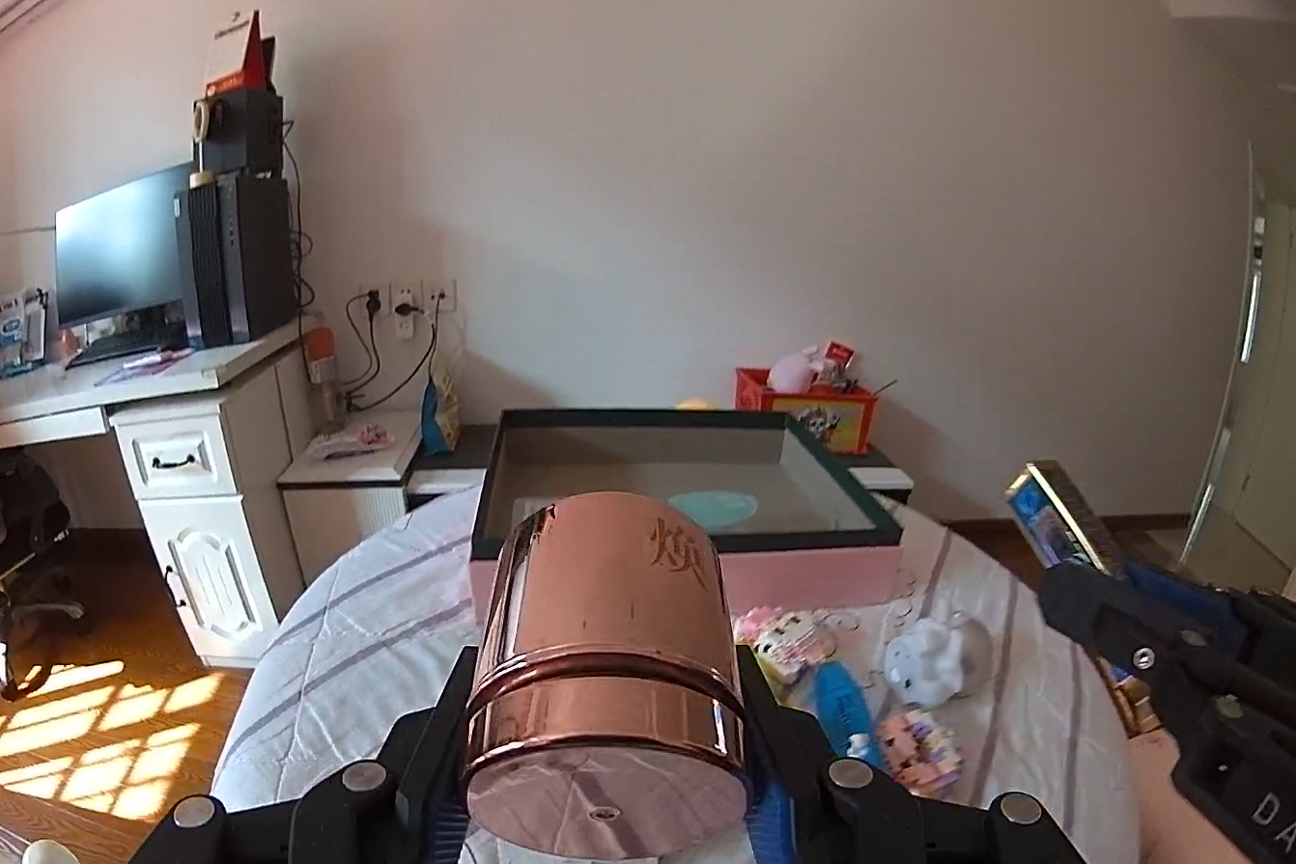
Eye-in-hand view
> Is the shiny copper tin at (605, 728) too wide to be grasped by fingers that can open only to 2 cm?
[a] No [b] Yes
b
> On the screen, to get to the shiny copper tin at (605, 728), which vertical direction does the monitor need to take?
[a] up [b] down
b
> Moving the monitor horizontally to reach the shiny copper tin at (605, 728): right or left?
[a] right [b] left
a
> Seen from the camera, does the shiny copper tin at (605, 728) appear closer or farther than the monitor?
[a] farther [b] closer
b
